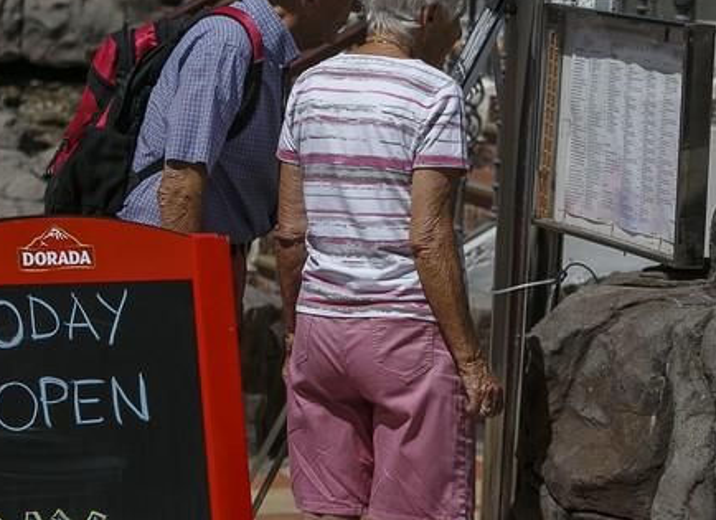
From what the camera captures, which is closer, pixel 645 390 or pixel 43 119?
pixel 645 390

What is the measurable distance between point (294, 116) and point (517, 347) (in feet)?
2.79

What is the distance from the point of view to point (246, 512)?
167 inches

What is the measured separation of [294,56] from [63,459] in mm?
1274

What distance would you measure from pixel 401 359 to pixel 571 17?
954 millimetres

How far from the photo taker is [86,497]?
13.7 feet

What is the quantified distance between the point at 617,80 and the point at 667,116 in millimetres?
210

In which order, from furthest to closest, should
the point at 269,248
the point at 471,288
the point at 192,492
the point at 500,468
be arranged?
the point at 269,248 > the point at 471,288 > the point at 500,468 > the point at 192,492

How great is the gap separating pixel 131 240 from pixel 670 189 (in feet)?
3.88

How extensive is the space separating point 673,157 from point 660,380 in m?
0.48

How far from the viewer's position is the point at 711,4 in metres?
13.6

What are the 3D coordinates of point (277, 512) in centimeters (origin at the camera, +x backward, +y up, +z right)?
(-684, -80, -25)

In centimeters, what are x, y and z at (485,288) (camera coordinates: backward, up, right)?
(-793, -10, 47)

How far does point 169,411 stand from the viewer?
4.25 meters

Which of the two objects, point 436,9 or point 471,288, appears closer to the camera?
point 436,9

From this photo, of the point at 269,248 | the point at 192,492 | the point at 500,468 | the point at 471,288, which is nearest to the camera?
the point at 192,492

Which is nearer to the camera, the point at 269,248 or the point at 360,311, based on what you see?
the point at 360,311

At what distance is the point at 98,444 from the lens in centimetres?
420

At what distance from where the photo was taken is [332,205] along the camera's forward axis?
449 cm

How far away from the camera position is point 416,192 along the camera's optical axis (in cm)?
437

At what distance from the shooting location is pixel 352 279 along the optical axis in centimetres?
447

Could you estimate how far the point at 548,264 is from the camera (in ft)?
16.9

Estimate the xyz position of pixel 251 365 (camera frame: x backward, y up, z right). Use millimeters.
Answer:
(-7368, -359, -362)
